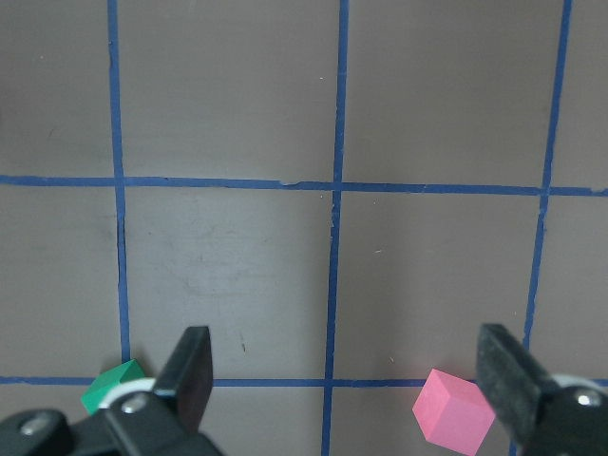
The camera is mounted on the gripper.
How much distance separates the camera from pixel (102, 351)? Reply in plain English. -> About 52.1 cm.
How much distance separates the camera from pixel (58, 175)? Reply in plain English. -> About 48.3 cm.
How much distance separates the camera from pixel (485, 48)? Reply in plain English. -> About 47.9 cm.
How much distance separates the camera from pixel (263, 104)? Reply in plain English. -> About 47.9 cm.
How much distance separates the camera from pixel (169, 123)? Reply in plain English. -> About 47.8 cm.
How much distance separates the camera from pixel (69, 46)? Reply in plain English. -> About 46.0 cm.
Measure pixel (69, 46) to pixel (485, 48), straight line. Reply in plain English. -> The distance is about 44.0 cm.
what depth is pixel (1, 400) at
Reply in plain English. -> Somewhere near 52.6 cm.
